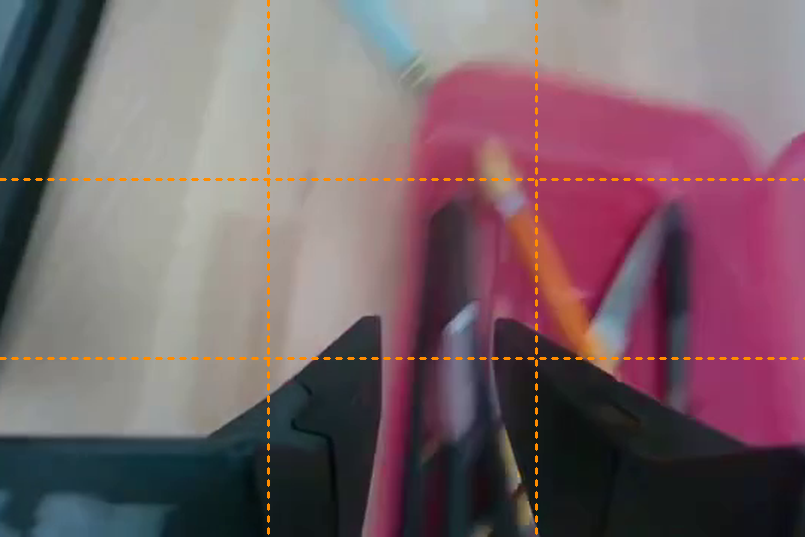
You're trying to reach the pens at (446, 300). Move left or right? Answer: right
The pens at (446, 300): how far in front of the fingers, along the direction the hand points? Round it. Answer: roughly 0.06m
